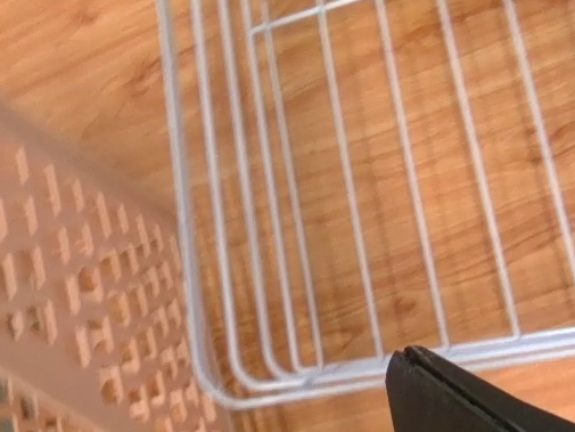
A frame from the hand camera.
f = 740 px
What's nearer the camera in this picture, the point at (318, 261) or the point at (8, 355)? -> the point at (8, 355)
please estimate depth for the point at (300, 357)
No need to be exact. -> 39 cm
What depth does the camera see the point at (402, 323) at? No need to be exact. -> 38 cm
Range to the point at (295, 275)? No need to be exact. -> 40 cm
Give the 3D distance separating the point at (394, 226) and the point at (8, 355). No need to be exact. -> 23 cm
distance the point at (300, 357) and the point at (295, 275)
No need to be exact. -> 4 cm
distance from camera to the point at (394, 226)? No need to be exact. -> 39 cm
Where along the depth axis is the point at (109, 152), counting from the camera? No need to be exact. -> 45 cm
